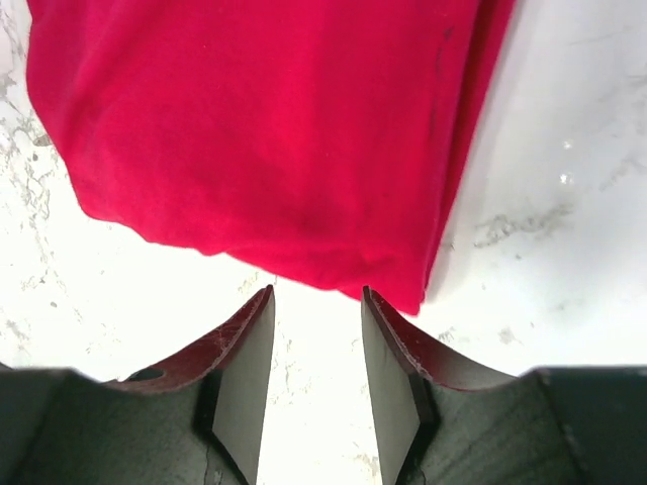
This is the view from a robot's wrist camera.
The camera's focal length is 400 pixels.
How far must I push the gripper forward so the fingertips line up with the red cloth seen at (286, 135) (mm)? Just the number.
=> 68
does the tool need to go right to center on the red cloth
True or false?
=> False.
